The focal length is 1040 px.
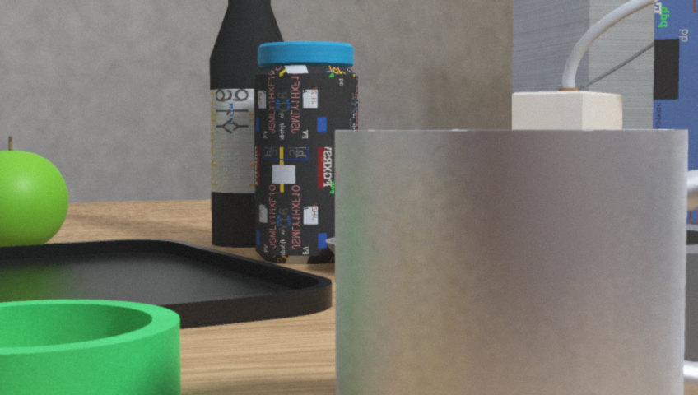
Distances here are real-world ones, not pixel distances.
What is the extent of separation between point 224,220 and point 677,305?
0.542 m

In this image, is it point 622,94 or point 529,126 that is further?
point 622,94

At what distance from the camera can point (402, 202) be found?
0.238 meters

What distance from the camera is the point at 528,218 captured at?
0.227 m

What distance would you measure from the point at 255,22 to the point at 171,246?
0.584 feet

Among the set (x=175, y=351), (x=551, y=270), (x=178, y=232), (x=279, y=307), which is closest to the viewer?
(x=551, y=270)

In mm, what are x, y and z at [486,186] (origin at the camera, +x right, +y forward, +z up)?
(30, 228, 2)

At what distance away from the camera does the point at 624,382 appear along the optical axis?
0.235 meters

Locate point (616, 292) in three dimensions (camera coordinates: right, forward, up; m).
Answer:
(0.060, 0.232, -0.021)

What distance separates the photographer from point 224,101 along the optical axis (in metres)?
0.756

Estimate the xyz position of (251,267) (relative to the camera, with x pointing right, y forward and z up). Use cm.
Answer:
(-5.5, 59.0, -4.0)

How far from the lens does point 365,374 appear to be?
250 millimetres

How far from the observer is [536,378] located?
0.754 feet

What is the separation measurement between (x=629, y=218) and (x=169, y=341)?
0.157 meters

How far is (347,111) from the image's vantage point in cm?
66.7

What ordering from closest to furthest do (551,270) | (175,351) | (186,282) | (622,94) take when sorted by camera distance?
(551,270)
(175,351)
(186,282)
(622,94)

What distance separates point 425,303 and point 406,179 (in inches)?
1.11

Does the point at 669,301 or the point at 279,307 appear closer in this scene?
the point at 669,301

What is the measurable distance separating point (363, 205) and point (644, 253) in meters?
0.065

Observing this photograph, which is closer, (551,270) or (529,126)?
(551,270)

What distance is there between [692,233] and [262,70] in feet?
1.144

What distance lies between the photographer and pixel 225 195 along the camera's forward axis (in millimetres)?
761

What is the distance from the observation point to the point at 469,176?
0.229m
